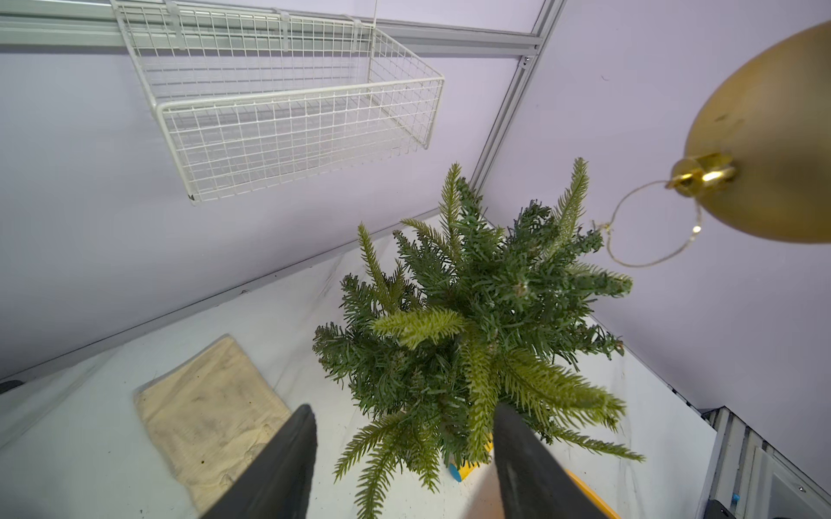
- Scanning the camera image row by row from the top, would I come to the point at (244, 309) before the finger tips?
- yes
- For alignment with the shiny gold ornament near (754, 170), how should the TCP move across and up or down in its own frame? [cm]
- right 9.8 centimetres / up 7.1 centimetres
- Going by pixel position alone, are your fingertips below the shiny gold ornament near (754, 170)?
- yes
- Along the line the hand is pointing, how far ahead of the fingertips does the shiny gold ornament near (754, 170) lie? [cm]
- about 2.1 centimetres
